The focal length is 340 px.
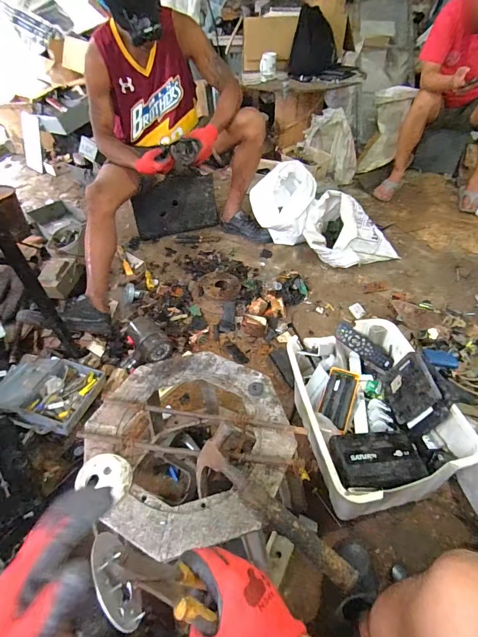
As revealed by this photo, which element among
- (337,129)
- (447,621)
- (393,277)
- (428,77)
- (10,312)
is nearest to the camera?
(447,621)

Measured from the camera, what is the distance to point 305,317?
52.03 inches

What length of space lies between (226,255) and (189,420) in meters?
0.820

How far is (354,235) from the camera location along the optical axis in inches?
54.12

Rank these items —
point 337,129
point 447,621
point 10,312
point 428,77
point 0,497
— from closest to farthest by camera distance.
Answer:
point 447,621, point 0,497, point 10,312, point 428,77, point 337,129

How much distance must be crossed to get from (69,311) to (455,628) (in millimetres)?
1170

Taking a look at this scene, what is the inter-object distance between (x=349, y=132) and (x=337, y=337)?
1423 millimetres

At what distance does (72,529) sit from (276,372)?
908 mm

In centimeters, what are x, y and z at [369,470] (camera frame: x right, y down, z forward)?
(26.8, 31.3, 70.6)

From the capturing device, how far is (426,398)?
0.764 metres

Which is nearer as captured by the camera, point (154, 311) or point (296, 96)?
point (154, 311)

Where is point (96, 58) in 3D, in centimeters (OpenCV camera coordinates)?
(-51.7, -94.3, 124.9)

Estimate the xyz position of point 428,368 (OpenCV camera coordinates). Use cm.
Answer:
(42.9, 11.3, 78.1)

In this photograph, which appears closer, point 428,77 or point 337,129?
point 428,77

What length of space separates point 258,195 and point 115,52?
74.6 centimetres

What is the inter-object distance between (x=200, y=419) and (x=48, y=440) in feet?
1.470

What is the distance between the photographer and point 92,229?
129.4cm

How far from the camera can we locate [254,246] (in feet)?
5.359

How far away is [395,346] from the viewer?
95.2 cm

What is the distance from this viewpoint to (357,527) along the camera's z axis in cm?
85.4

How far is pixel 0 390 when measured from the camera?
1024 millimetres

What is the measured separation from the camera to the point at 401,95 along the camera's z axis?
6.373 ft

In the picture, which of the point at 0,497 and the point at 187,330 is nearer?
the point at 0,497
